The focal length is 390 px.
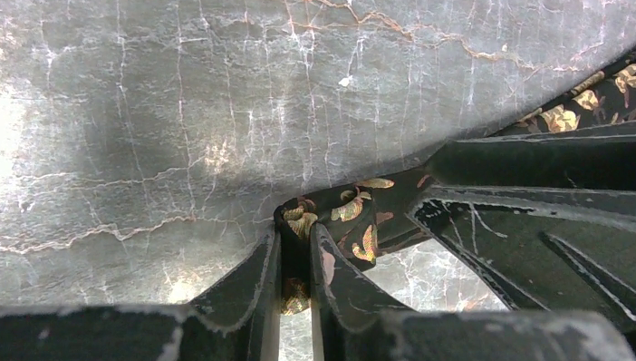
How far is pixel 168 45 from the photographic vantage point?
131mm

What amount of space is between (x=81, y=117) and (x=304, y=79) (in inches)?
3.27

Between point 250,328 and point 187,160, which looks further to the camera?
point 187,160

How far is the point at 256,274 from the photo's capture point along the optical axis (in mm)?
95

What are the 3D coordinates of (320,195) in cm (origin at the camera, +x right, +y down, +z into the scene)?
(0.1, 0.6, 16.1)

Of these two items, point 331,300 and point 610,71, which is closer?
point 331,300

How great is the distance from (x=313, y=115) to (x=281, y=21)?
39 mm

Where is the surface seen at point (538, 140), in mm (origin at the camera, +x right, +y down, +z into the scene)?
(68, -12, 123)

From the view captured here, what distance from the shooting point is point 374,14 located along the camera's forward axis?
0.17 m

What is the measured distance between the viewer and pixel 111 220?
0.437 feet

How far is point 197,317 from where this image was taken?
0.04 m

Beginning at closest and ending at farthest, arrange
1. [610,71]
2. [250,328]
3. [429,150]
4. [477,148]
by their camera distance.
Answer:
[250,328], [477,148], [429,150], [610,71]

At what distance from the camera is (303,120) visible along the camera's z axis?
16.4 centimetres

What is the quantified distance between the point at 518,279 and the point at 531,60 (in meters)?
0.17

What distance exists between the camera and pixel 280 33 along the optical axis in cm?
15.1

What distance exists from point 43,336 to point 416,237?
0.514 ft

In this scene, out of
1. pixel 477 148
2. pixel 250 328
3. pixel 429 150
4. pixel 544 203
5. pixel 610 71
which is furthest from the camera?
pixel 610 71

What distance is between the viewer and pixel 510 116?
233 millimetres

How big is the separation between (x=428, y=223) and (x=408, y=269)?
10.3 centimetres

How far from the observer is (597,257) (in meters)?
0.10

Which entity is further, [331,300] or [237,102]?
[237,102]

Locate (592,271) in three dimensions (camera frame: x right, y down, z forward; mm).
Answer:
(70, 23, 102)

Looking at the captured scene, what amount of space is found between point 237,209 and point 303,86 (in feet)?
0.19
